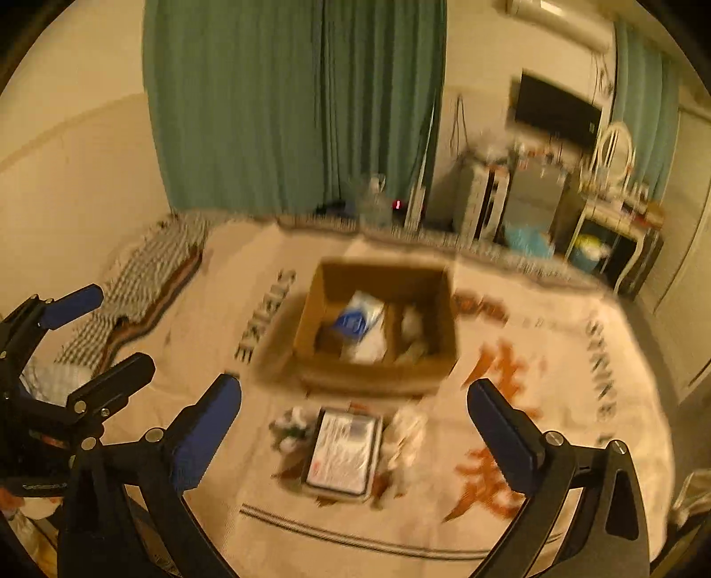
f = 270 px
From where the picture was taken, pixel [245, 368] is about 44.2cm away.
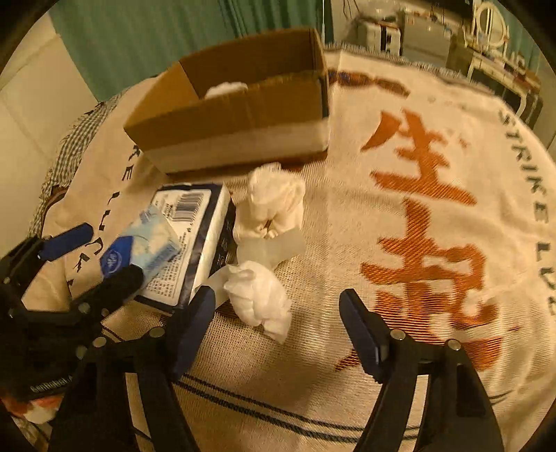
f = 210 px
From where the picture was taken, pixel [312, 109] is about 16.1cm away.
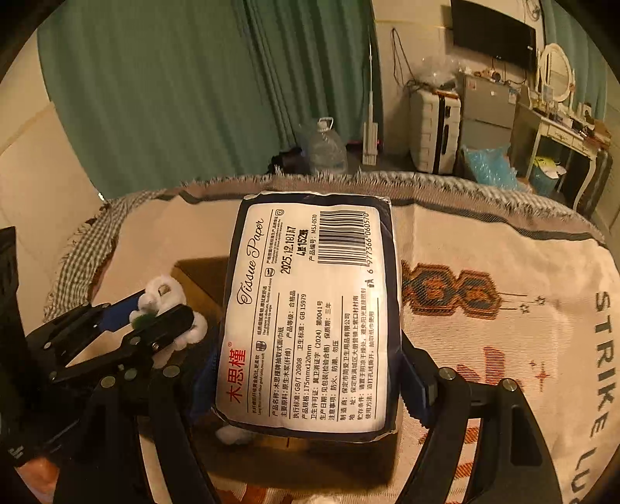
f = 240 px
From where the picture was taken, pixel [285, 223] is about 11.2cm away.
